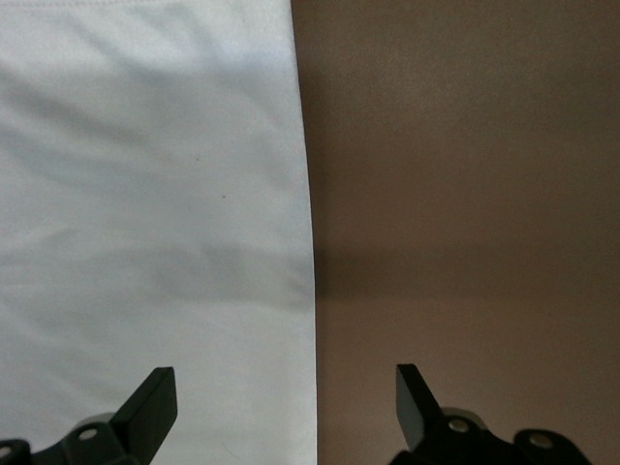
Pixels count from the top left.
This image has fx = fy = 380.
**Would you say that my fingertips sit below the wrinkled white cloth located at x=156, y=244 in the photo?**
Yes.

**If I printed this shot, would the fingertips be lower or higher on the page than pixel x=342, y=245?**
Lower.

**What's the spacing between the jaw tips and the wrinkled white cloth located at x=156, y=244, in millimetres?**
Approx. 116 millimetres.

